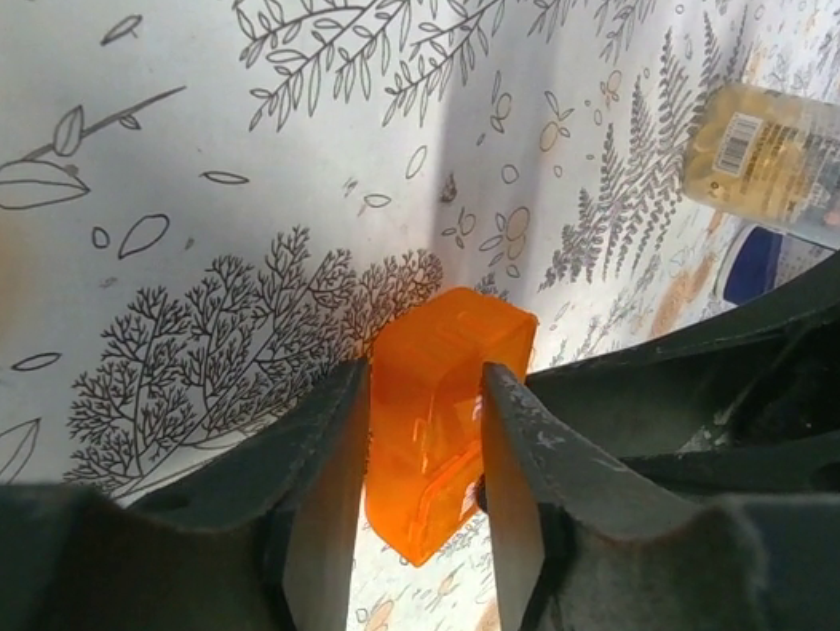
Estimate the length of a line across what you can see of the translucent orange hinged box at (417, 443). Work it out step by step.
Physical size ~ 6.2 cm
Edge pixels: (383, 539), (473, 292)
Size in the image = sqrt((473 - 383)**2 + (539 - 292)**2) = 263 px
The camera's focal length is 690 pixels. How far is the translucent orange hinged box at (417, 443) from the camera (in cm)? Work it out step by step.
Depth = focal length * physical size / size in the image = 690 * 6.2 / 263 = 16.3 cm
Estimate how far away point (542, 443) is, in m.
0.095
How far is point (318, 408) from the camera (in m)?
0.110
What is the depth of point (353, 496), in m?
0.127
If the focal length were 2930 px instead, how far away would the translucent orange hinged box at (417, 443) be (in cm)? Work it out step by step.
Depth = focal length * physical size / size in the image = 2930 * 6.2 / 263 = 69.1 cm
